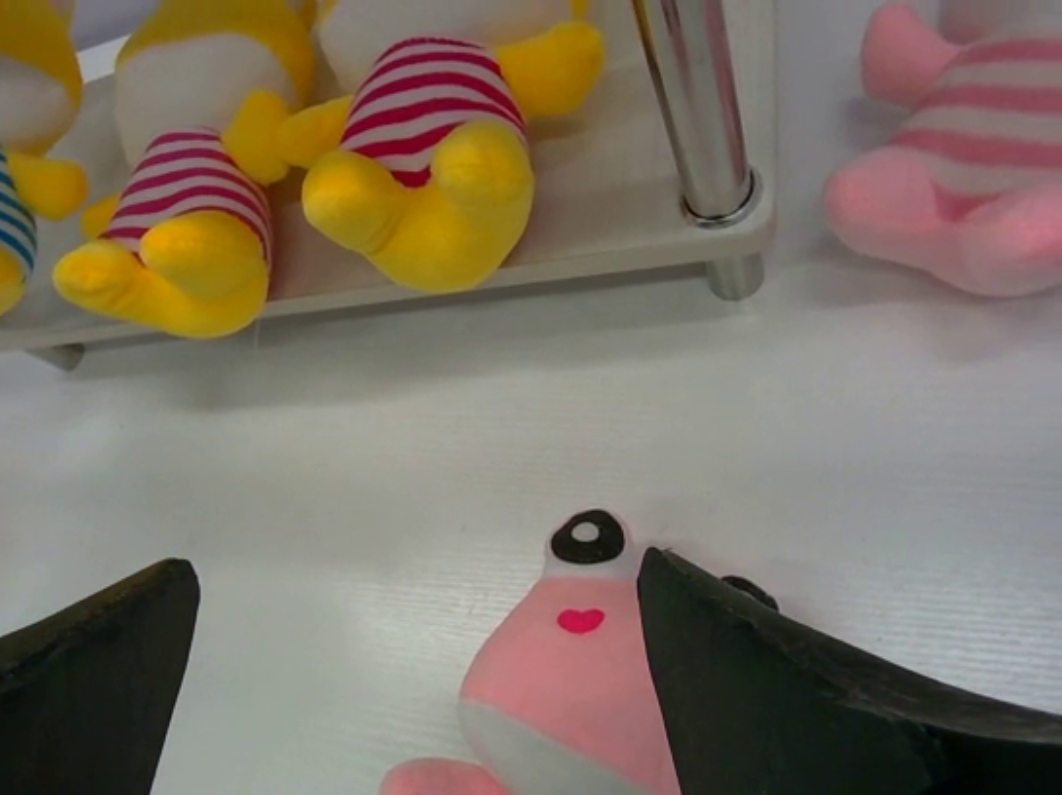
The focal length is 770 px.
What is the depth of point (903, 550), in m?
0.29
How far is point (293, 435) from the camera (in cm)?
44.6
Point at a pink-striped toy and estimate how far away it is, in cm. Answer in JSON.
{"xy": [955, 203], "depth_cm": 26.9}
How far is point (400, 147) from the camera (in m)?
0.29
